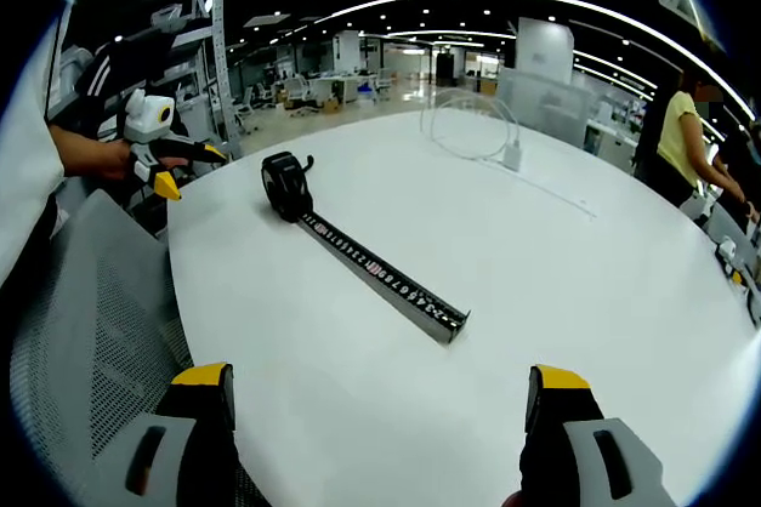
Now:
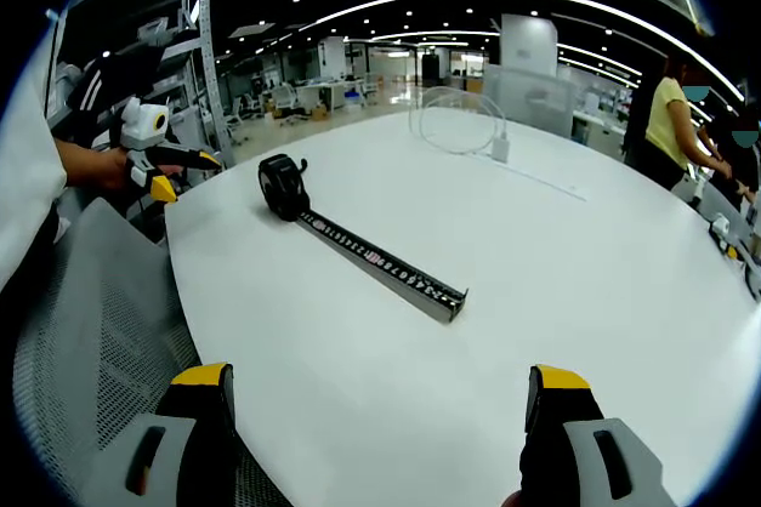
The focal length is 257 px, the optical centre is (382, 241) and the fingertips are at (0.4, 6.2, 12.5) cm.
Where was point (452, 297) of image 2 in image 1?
[453, 317]
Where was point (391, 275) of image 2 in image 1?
[391, 290]
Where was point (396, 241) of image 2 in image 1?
[396, 251]
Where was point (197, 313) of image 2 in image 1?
[193, 312]
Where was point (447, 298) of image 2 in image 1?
[448, 319]
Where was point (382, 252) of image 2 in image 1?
[384, 264]
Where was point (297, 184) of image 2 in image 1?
[301, 184]
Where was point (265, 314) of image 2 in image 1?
[260, 319]
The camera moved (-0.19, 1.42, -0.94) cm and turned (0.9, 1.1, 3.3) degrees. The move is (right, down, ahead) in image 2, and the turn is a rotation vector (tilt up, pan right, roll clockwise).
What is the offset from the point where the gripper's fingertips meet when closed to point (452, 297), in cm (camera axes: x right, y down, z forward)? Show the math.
Same point in image 1: (453, 317)
Lens distortion: too large to triangulate
Depth by eye ≈ 20.9 cm
Right of the camera ≈ 5.9 cm
Down from the camera ≈ 4.7 cm
Offset = (right, down, depth) - fingertips = (5.9, 4.7, 20.9) - (0.4, 6.2, 12.5) = (5.5, -1.5, 8.4) cm
Between the fingers? no
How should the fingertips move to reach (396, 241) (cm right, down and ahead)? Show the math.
Same point in image 1: (396, 251)
Lens distortion: small
Corrected for the turn = (396, 251) rotated by (-0.9, -1.1, -3.3) degrees = (392, 254)
Shift in y = 254 - 241 = 13 px
Pixels from centre = 254 - 241 = 13 px
Depth = (focal length * move down - pixels from centre * move ahead) / shift = (257 * 1.42 - 13 * (-0.94)) / 13 = (364.94 - (-12.22)) / 13 = 377.16 / 13 = 29.0 cm
Right of the camera = (x - centre x) * depth / focal length = (396 - 382) * 29.0 / 257 = 1.6 cm
Down from the camera = (y - centre y) * depth / focal length = (241 - 241) * 29.0 / 257 = 0.0 cm
Offset = (right, down, depth) - fingertips = (1.6, 0.0, 29.0) - (0.4, 6.2, 12.5) = (1.2, -6.2, 16.5) cm
Between the fingers? no
